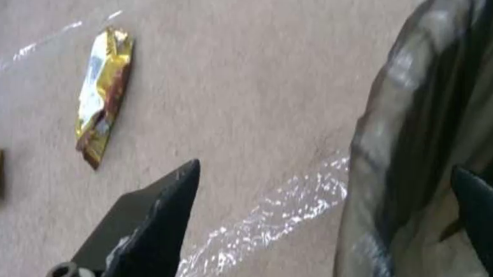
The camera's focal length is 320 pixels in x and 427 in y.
- Can the hand, opened 3.5 centimetres, get around the wrapper at column 109, row 65?
- No
- Distance of the wrapper at column 109, row 65 from the lens, in centimeters?
- 47.1 centimetres
